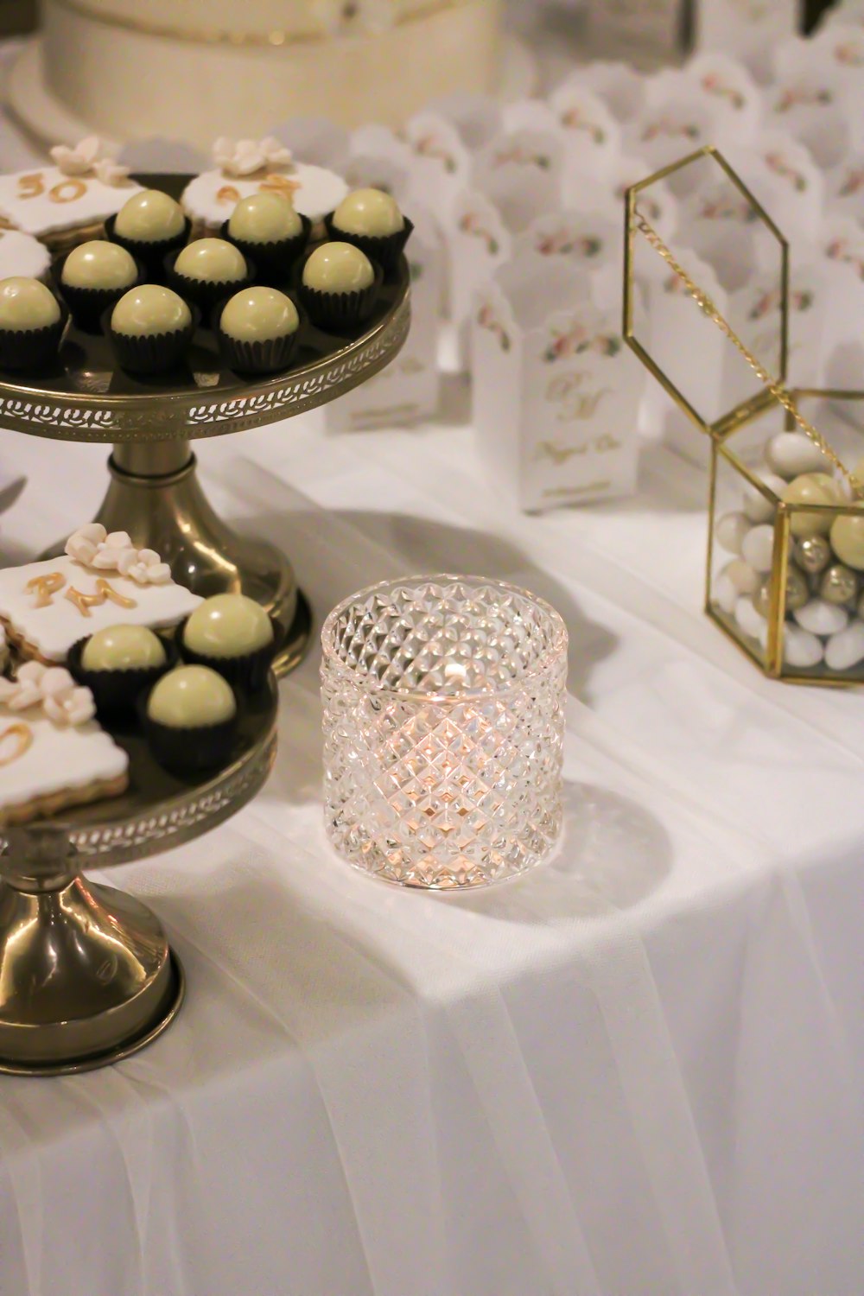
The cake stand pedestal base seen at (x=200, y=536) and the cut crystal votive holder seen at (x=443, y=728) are 20cm apart.
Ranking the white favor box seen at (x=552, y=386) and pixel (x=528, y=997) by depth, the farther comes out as the white favor box seen at (x=552, y=386).
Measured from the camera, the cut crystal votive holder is 82cm away.
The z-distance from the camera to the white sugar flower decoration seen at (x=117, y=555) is 79cm.
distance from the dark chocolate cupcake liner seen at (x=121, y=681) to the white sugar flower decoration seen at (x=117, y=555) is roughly 7cm
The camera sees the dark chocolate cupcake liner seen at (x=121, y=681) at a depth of 74cm.
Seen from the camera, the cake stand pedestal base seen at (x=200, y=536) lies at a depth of 99cm.
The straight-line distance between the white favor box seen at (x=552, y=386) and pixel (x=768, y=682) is 17cm.
